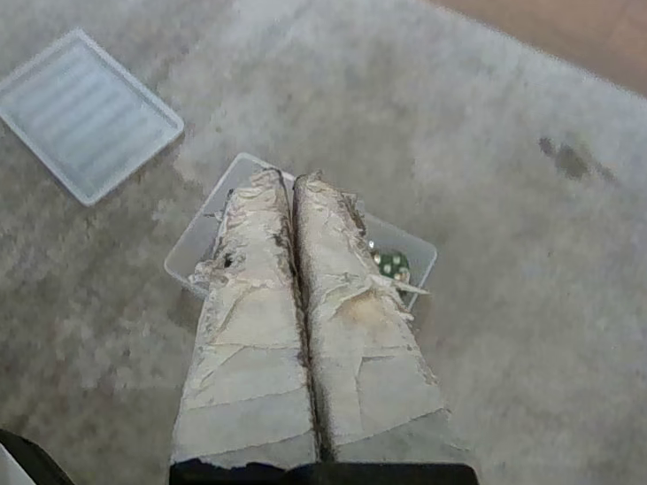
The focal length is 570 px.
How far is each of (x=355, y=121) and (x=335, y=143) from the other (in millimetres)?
47

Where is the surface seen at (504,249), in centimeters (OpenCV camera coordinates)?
(22.2, 0.8, 75.5)

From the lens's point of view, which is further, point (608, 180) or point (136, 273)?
point (608, 180)

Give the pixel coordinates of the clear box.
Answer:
(202, 246)

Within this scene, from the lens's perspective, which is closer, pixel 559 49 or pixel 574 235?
pixel 574 235

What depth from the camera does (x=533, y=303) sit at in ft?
2.40

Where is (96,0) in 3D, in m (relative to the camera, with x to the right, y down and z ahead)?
(-0.374, -0.399, 0.878)

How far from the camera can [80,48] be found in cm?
83.4

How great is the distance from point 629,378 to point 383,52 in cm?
53.6

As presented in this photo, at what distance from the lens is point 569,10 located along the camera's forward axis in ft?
3.04

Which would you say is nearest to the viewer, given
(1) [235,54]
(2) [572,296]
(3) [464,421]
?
(3) [464,421]

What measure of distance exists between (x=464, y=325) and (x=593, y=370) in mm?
152

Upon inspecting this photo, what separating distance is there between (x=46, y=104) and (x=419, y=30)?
57.7cm

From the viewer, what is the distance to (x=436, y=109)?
832 millimetres

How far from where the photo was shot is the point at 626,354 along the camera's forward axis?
2.375 ft

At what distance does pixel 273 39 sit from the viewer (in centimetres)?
86.5

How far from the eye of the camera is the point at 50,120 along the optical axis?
77.8cm

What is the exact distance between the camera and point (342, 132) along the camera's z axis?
80.7 cm
